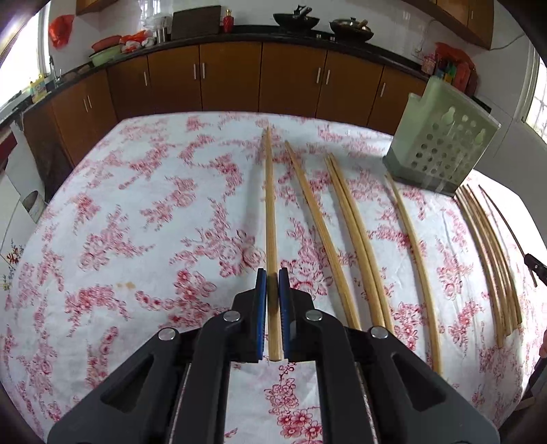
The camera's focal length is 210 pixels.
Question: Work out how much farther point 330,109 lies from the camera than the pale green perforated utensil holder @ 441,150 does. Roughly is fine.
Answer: 102 cm

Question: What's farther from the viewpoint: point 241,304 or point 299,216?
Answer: Point 299,216

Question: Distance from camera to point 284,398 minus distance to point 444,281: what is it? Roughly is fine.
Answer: -5 cm

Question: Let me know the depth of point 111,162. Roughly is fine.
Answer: 21 cm

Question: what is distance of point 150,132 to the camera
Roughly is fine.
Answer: 26 cm

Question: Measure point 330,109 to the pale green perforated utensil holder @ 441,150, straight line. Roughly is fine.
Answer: 123 cm

